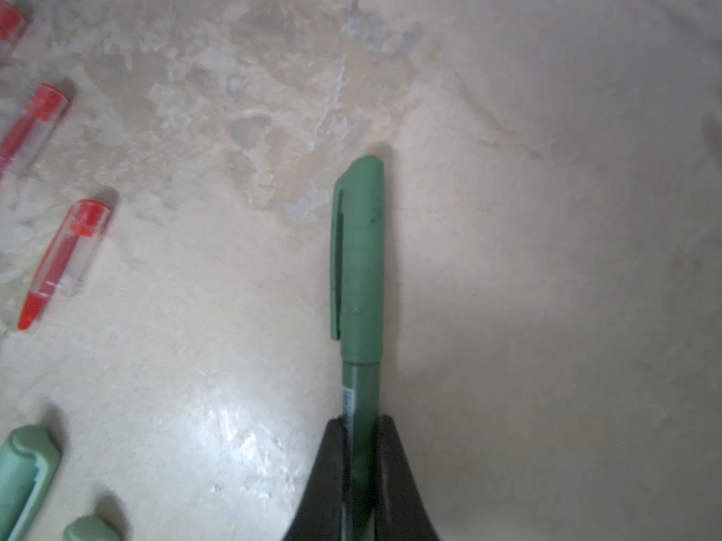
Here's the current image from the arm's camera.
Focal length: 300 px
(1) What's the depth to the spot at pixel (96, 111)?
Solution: 0.116 m
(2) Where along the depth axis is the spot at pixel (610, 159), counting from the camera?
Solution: 0.097 m
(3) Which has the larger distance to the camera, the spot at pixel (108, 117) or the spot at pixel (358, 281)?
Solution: The spot at pixel (108, 117)
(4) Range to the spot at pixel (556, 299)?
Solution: 0.097 m
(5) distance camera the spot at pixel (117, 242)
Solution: 0.113 m
